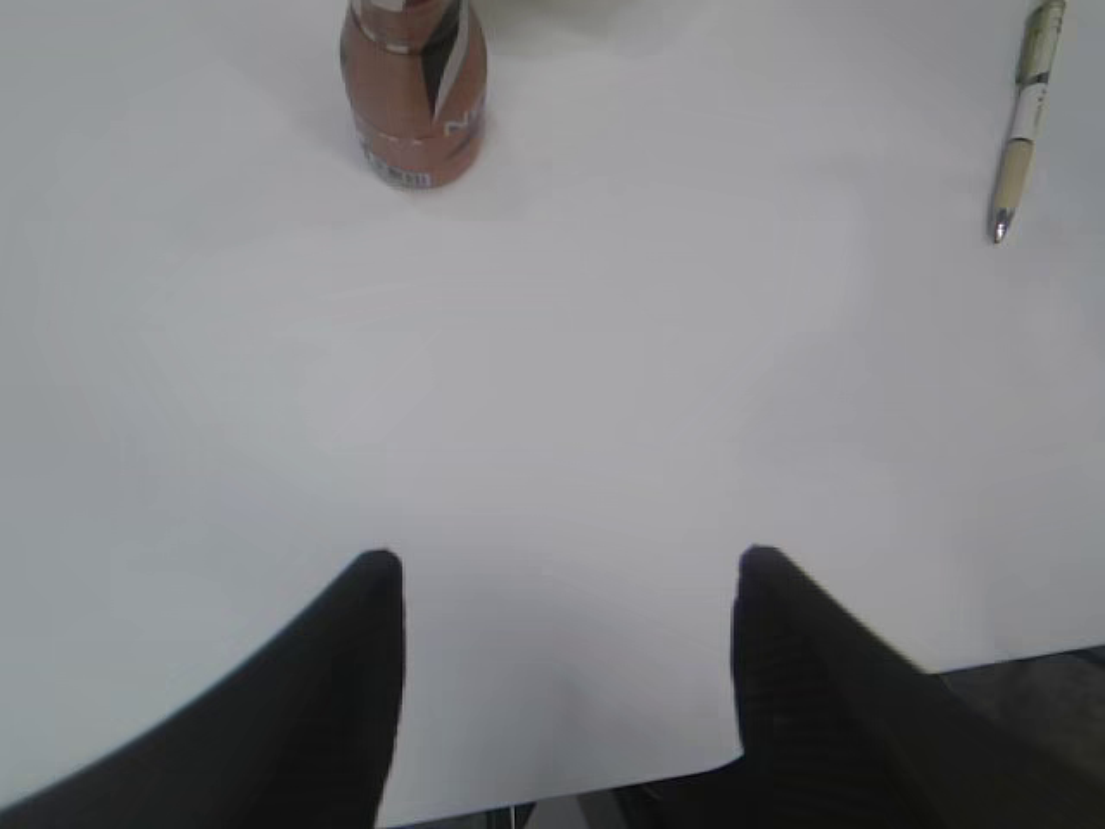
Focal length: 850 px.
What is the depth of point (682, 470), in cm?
38.7
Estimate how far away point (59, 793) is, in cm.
6.6
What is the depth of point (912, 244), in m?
0.422
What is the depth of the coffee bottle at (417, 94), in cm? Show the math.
Real size ≈ 5.2 cm
Edges: (347, 94), (484, 94)
Size in pixels = 484 - 347 = 137 px
Distance = focal length * real size / size in pixels = 850 * 5.2 / 137 = 32.3 cm
